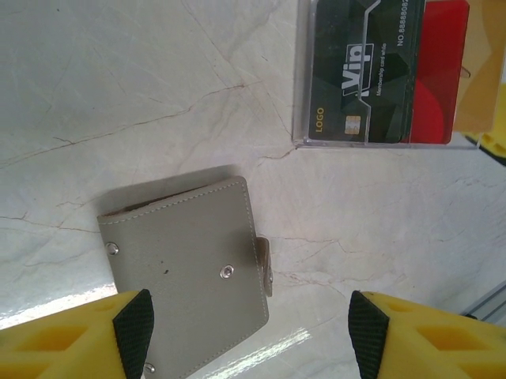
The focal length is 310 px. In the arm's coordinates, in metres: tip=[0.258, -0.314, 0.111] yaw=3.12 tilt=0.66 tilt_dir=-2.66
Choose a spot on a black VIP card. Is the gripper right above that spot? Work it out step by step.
Black VIP card: pixel (371, 70)
Where the gripper would land: (164, 241)
Gap right in the image ≈ 0.121 m
Gap up in the image ≈ 0.091 m
Image right, in the arm's axes = (cos(yaw), sin(yaw)) = (cos(3.12), sin(3.12)) = (-1.000, 0.022)
Image up, in the arm's axes = (-sin(yaw), cos(yaw)) = (-0.022, -1.000)
Move = gap right × image right + gap up × image up = 0.121 × (-1.000, 0.022) + 0.091 × (-0.022, -1.000) = (-0.123, -0.088) m
New position = tip + move = (0.258, -0.314) + (-0.123, -0.088) = (0.135, -0.402) m
Distance to move = √((-0.123)² + (-0.088)²) = 0.151 m
Lined up (within 0.02 m)? 0.151 ≥ 0.02, so no
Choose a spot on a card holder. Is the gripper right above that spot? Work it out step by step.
Card holder: pixel (182, 268)
Where the gripper would land: (164, 241)
Gap right in the image ≈ 0.008 m
Gap up in the image ≈ -0.017 m
Image right, in the arm's axes = (cos(yaw), sin(yaw)) = (cos(3.12), sin(3.12)) = (-1.000, 0.022)
Image up, in the arm's axes = (-sin(yaw), cos(yaw)) = (-0.022, -1.000)
Move = gap right × image right + gap up × image up = 0.008 × (-1.000, 0.022) + (-0.017) × (-0.022, -1.000) = (-0.008, 0.017) m
New position = tip + move = (0.258, -0.314) + (-0.008, 0.017) = (0.250, -0.297) m
Distance to move = √((-0.008)² + 0.017²) = 0.019 m
Lined up (within 0.02 m)? 0.019 < 0.02, so yes
